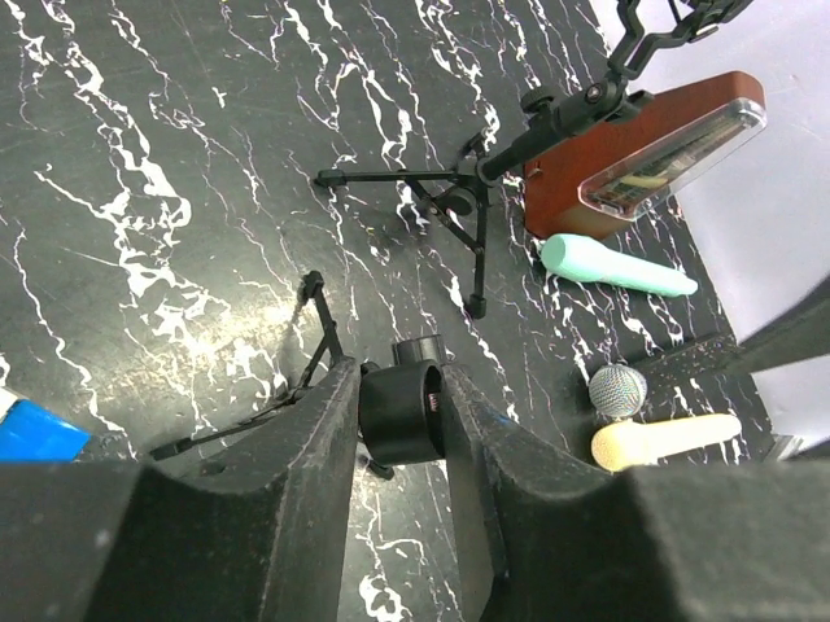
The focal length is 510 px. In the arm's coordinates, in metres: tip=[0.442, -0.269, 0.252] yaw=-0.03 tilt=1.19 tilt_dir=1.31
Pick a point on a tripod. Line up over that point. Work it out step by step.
Tripod: pixel (474, 178)
Where the gripper would land: (399, 377)
Error right in the picture ~ 0.139 m
Error up in the picture ~ 0.172 m
Picture right, in the arm's axes = (cos(yaw), sin(yaw)) = (cos(-0.03), sin(-0.03)) = (1.000, -0.030)
Picture up, in the arm's axes = (-sin(yaw), cos(yaw)) = (0.030, 1.000)
Move = error right * picture right + error up * picture up = 0.139 * (1.000, -0.030) + 0.172 * (0.030, 1.000) = (0.144, 0.168) m
Goal = tip + move = (0.442, -0.269) + (0.144, 0.168) = (0.586, -0.101) m
Distance to move = sqrt(0.144**2 + 0.168**2) = 0.221 m
Lined up to begin with (within 0.02 m)? 0.221 >= 0.02, so no
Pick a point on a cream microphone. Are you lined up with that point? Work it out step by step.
Cream microphone: pixel (627, 443)
Where the gripper would land: (399, 377)
Error right in the picture ~ 0.348 m
Error up in the picture ~ -0.018 m
Picture right, in the arm's axes = (cos(yaw), sin(yaw)) = (cos(-0.03), sin(-0.03)) = (1.000, -0.030)
Picture up, in the arm's axes = (-sin(yaw), cos(yaw)) = (0.030, 1.000)
Move = error right * picture right + error up * picture up = 0.348 * (1.000, -0.030) + (-0.018) * (0.030, 1.000) = (0.347, -0.028) m
Goal = tip + move = (0.442, -0.269) + (0.347, -0.028) = (0.789, -0.297) m
Distance to move = sqrt(0.347**2 + (-0.028)**2) = 0.348 m
Lined up (within 0.02 m)? 0.348 >= 0.02, so no
